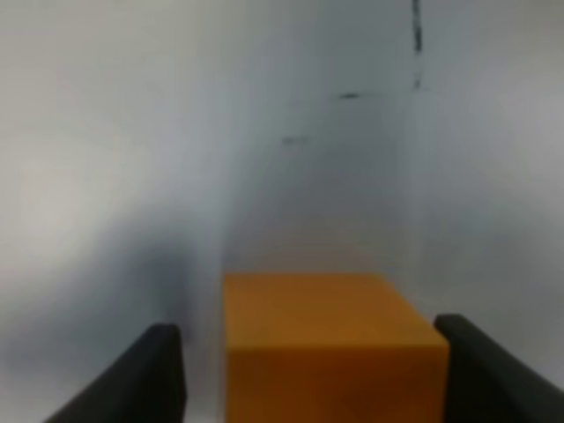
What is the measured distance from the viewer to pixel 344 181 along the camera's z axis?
5.06 inches

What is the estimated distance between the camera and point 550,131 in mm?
133

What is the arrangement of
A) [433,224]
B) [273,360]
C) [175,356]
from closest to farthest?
1. [273,360]
2. [175,356]
3. [433,224]

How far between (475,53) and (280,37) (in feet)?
0.152

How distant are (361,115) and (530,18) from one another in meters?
0.046

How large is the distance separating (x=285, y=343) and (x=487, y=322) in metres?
0.069

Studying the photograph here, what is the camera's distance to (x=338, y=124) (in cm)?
12.6

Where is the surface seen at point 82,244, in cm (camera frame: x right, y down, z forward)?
(-4.6, 0.7, 12.3)

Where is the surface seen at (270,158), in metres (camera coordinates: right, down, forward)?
(-0.003, -0.013, 0.125)

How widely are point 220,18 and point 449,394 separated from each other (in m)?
0.091

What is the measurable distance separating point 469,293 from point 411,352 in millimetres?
49

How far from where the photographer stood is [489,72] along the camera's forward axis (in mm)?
129

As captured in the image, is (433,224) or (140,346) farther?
(433,224)

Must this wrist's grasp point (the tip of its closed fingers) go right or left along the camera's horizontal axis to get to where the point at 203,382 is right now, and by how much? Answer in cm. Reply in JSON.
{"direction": "left", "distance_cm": 2.2}

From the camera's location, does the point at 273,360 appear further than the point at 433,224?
No

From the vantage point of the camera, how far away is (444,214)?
0.133 metres

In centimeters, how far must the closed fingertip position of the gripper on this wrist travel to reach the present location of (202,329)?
2.4

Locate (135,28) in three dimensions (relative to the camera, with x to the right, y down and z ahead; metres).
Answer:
(-0.032, -0.040, 0.118)

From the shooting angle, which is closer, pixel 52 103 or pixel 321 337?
pixel 321 337

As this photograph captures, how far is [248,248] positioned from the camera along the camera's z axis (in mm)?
128

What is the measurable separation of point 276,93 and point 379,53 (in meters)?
0.026

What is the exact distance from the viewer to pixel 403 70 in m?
0.127

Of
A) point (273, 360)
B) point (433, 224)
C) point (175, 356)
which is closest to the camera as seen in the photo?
point (273, 360)

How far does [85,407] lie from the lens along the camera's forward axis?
84 mm

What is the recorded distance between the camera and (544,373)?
14.3cm

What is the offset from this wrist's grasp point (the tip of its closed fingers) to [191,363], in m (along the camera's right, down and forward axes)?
(-0.025, 0.007, 0.010)
